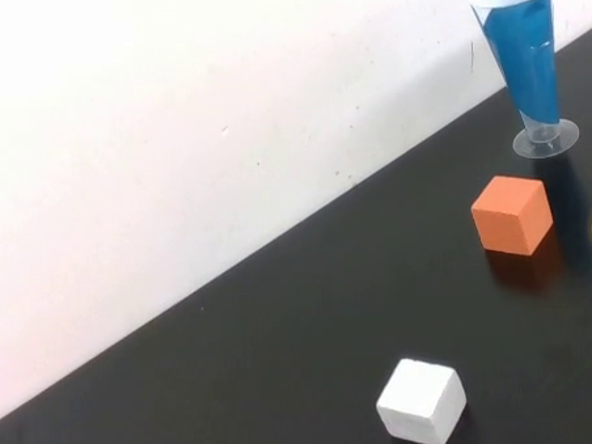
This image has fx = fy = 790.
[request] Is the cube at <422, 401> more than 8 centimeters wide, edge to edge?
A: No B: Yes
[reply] A
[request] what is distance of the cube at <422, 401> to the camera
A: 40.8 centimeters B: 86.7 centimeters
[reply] A
